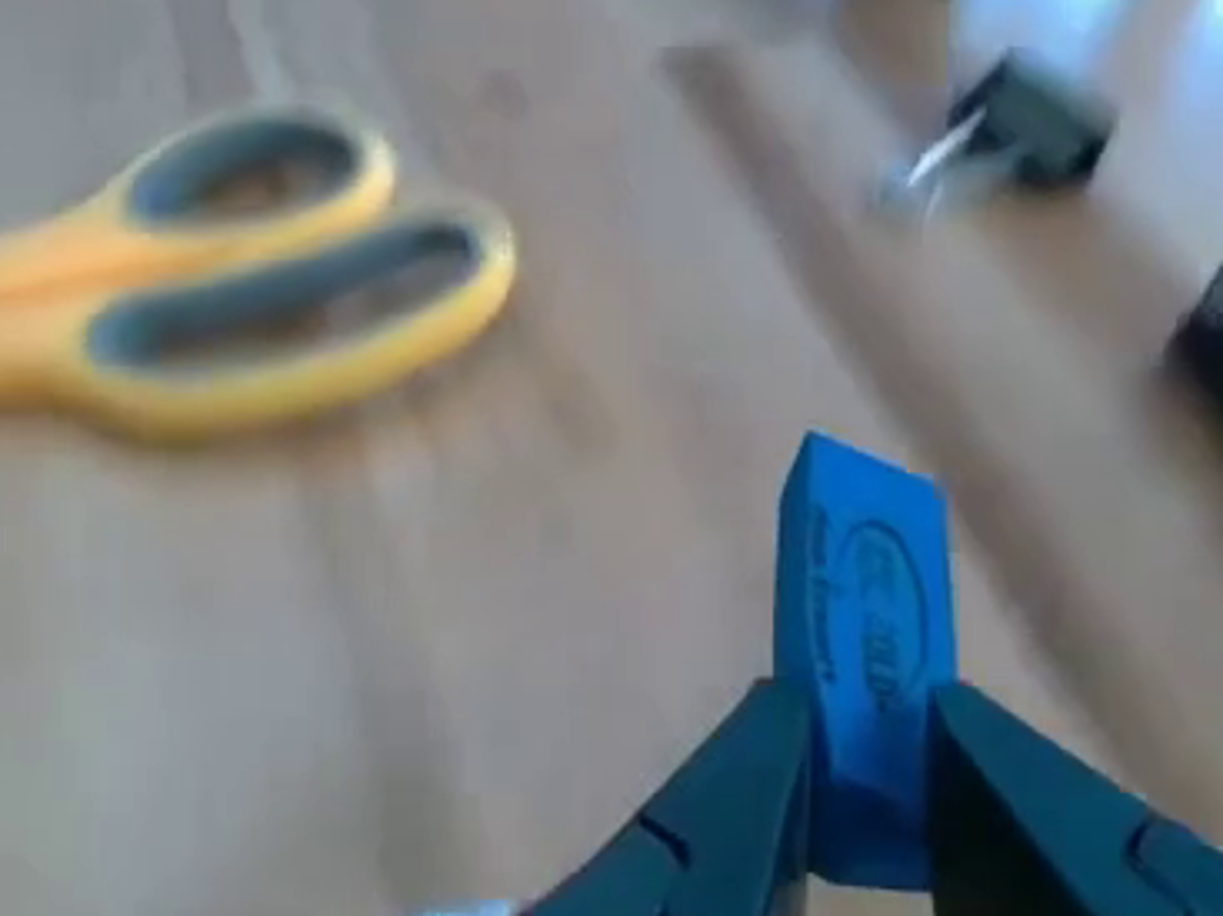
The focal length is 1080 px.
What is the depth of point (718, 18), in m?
0.264
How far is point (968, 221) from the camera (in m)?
0.230
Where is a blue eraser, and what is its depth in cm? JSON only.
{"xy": [861, 517], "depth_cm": 11.9}
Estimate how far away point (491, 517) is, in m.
0.167
